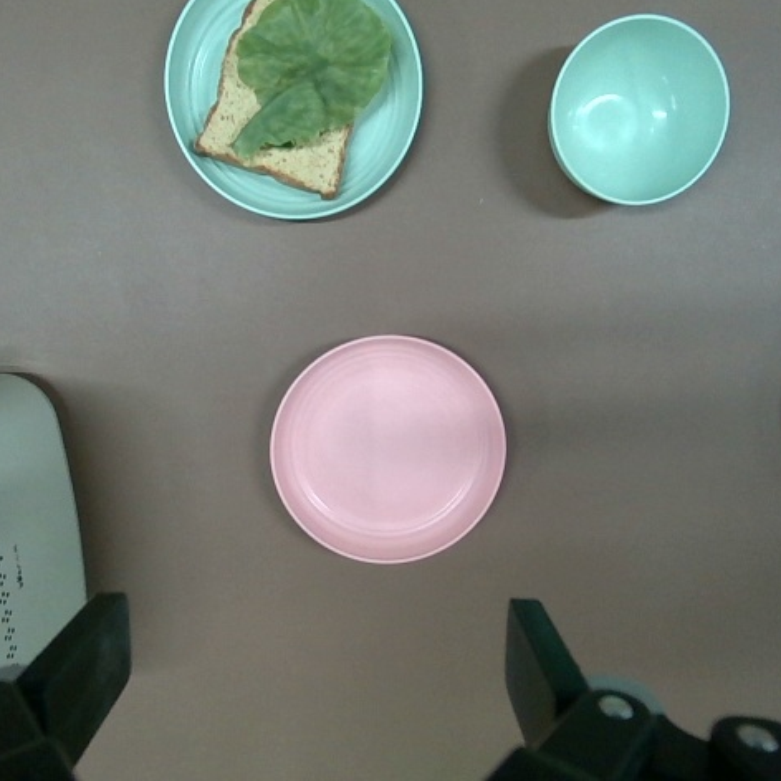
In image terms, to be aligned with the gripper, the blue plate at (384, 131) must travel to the left.
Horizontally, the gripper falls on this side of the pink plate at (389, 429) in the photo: left
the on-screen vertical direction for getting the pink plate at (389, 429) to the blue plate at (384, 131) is up
